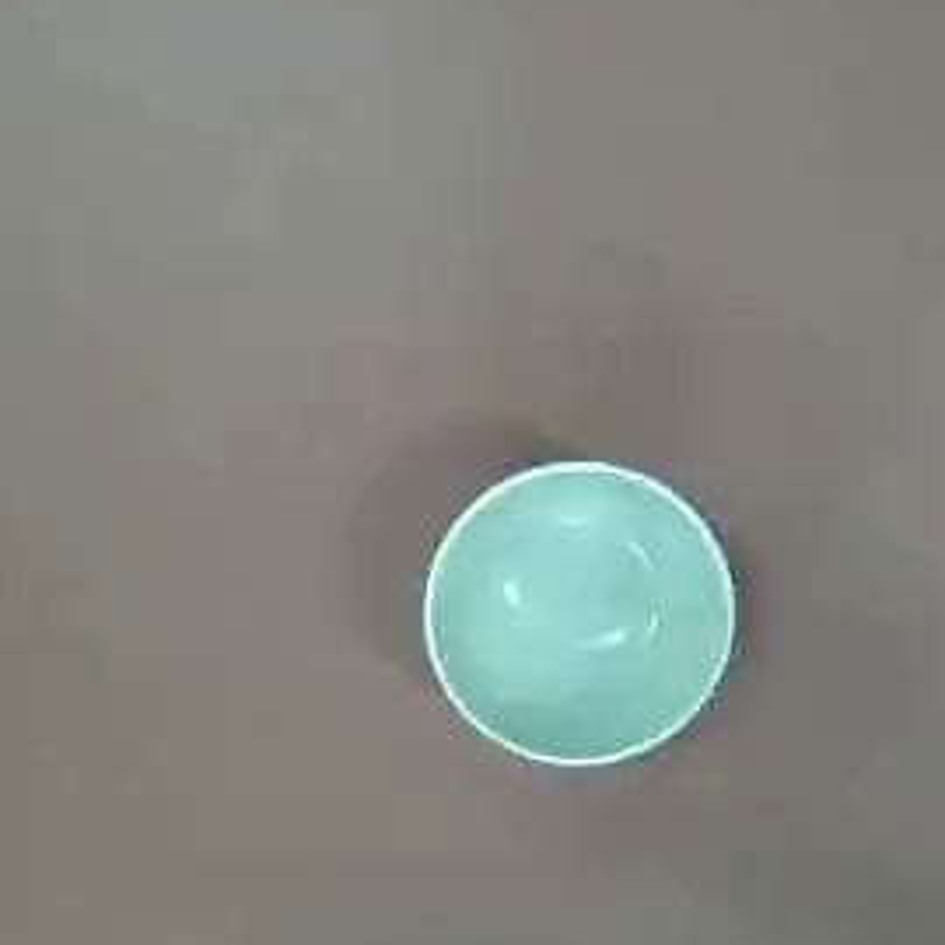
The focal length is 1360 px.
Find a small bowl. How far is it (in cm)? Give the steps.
Position in the image: (582, 614)
Opposite edges: (421, 614), (736, 614)
Size in pixels = 736 - 421 = 315 px
Real size ≈ 12.4 cm
Depth = focal length * real size / size in pixels = 1360 * 12.4 / 315 = 53.5 cm
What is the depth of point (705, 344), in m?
0.559
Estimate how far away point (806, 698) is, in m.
0.589
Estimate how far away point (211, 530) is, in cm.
57.8
